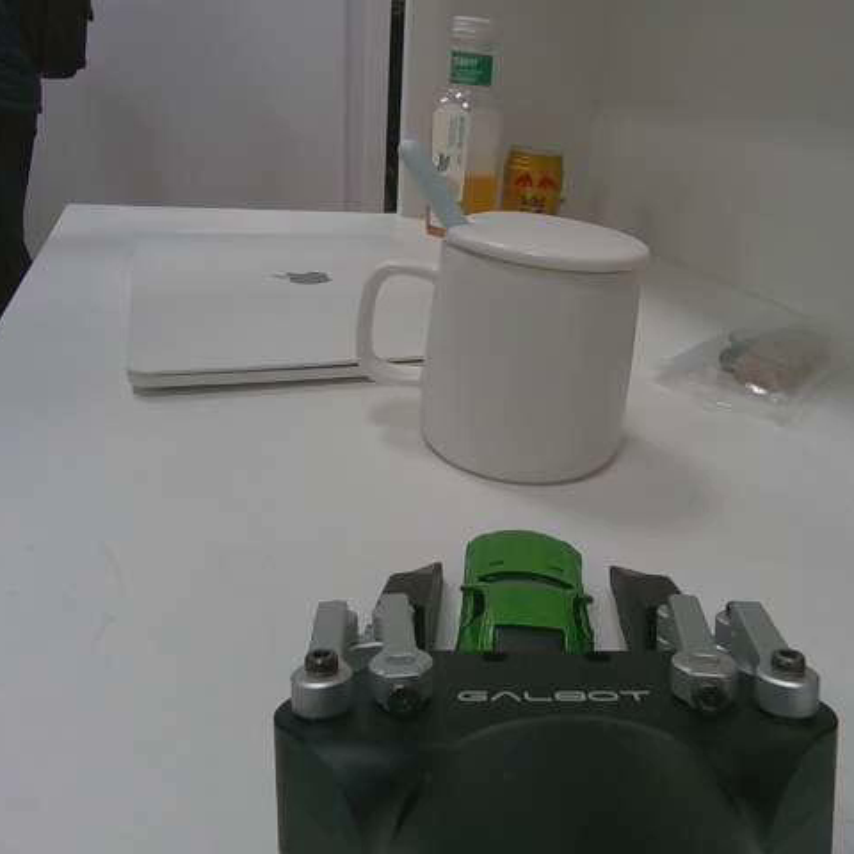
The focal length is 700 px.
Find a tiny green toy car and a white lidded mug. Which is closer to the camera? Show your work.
Tiny green toy car: pixel (525, 593), depth ≈ 19.4 cm
White lidded mug: pixel (531, 347), depth ≈ 26.6 cm
Compare the depths: 19.4 < 26.6
Closer: tiny green toy car
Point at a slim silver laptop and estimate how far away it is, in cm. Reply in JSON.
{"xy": [274, 312], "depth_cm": 42.1}
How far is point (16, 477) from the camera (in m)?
0.26
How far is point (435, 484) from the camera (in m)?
0.28
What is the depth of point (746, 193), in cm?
63.0
